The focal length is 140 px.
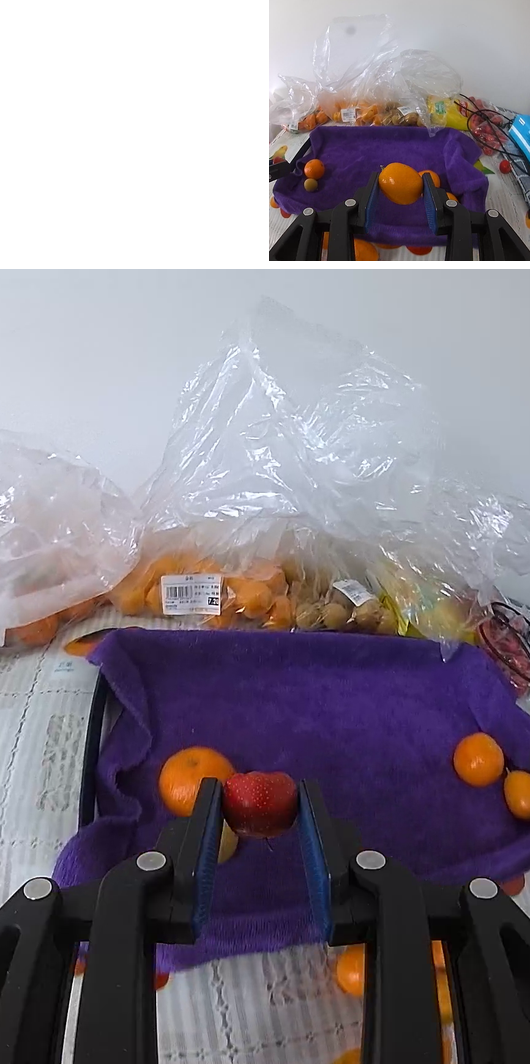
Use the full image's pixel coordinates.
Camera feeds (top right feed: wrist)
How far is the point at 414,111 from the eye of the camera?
34.4 cm

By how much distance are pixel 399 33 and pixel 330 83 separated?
0.870 ft

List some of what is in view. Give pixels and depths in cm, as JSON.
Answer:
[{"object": "small green-brown fruit", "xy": [310, 185], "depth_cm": 20.1}, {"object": "loose tomato", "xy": [504, 166], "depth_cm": 21.3}, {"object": "oval orange fruit", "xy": [400, 183], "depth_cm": 9.7}]

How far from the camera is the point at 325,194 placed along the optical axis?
20.5cm

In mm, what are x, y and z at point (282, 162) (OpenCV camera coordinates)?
(-148, 37, 130)

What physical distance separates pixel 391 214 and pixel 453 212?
0.144m

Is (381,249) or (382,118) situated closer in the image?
(381,249)

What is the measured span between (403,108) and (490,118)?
221 mm

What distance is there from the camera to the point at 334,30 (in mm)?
225

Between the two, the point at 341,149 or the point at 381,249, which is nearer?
the point at 381,249

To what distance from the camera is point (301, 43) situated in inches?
13.80

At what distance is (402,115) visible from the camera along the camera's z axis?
0.341 metres

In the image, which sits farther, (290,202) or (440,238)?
(290,202)

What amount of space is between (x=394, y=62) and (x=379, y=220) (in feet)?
0.712

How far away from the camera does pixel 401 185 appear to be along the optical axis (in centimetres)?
9.7

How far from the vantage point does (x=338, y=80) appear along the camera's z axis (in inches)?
7.37

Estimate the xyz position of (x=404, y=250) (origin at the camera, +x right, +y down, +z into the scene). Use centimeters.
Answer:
(0.6, 15.4, 13.6)

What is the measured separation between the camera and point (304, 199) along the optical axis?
7.49 inches
